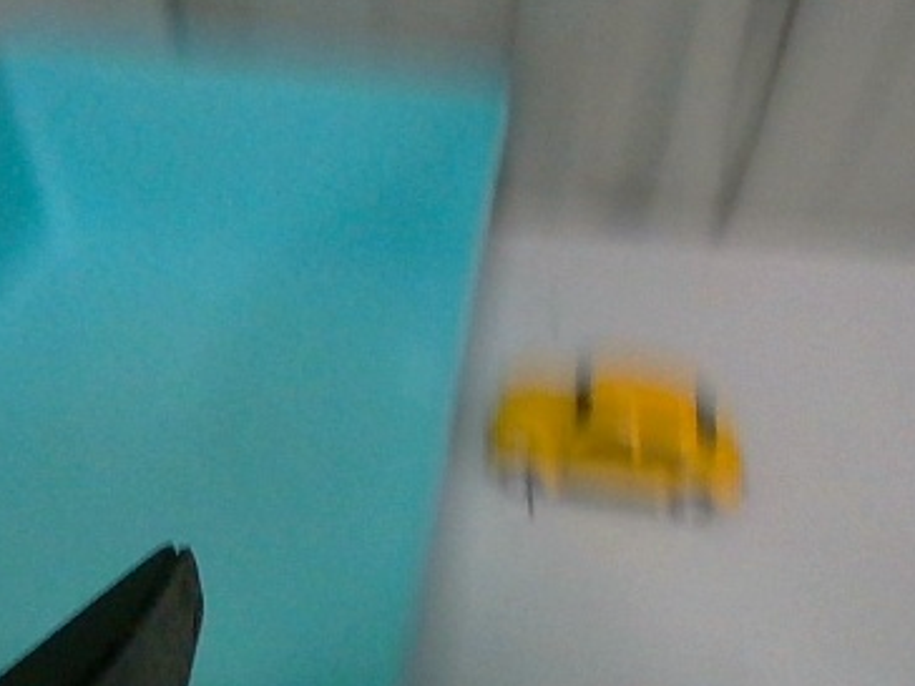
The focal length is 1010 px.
With respect to the gripper tips, the lateral displacement of the glossy yellow beetle toy is 3.9 centimeters to the right.
Straight-line range from the fingertips to the turquoise bin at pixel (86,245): 42.2 centimeters.
For the fingertips to be even with the glossy yellow beetle toy, the arm must advance 24.8 centimeters.
